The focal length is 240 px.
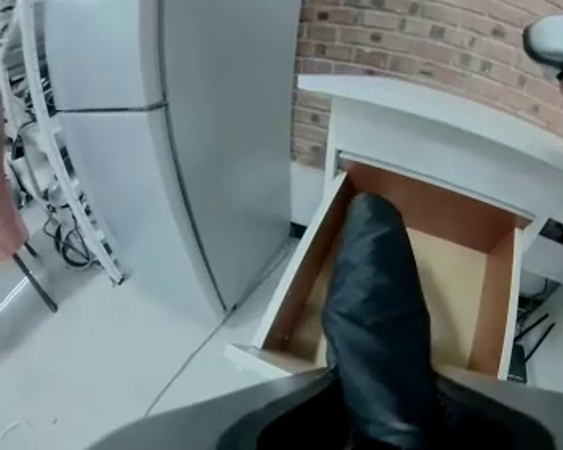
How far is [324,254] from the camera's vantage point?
1.161 feet

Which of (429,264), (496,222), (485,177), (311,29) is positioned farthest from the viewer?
(311,29)

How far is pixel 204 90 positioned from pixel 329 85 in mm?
368

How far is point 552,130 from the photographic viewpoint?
0.407 metres

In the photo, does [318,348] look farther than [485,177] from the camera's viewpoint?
Yes

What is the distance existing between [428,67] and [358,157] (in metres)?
0.567

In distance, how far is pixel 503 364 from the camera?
161mm

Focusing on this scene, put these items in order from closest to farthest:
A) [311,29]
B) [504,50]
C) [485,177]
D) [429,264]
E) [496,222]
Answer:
[485,177] < [496,222] < [429,264] < [504,50] < [311,29]

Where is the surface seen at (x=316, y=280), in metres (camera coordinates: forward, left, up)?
(0.352, -0.049, -0.082)

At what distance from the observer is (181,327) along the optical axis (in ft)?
2.441

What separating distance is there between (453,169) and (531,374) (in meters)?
0.975

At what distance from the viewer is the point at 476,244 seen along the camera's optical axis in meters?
0.305

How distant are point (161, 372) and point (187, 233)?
43.6 centimetres

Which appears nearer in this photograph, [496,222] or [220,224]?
[496,222]

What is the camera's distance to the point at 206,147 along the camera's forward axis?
0.568 m

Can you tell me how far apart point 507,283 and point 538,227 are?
93 millimetres

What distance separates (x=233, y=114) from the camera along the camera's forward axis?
607 millimetres

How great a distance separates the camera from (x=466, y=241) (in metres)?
0.315

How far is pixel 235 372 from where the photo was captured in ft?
2.097

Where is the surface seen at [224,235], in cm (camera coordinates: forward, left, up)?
(70.1, 16.0, -2.8)

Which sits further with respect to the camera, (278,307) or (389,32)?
(389,32)

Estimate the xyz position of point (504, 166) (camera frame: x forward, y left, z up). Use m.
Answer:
(0.192, -0.244, 0.076)

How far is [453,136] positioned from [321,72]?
703mm
